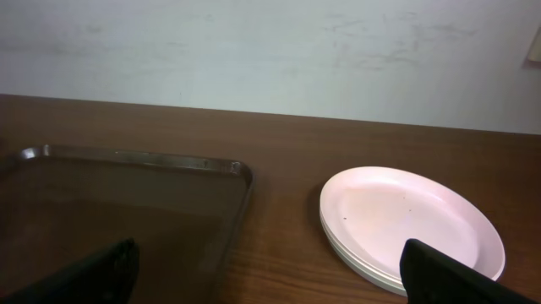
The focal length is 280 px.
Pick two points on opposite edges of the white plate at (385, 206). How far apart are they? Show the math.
Real size ≈ 17.8 cm
Edges: (326, 224), (491, 224)
Apparent size = 491 − 326 = 165 px
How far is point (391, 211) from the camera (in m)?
0.340
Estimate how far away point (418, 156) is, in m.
0.468
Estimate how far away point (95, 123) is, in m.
0.586
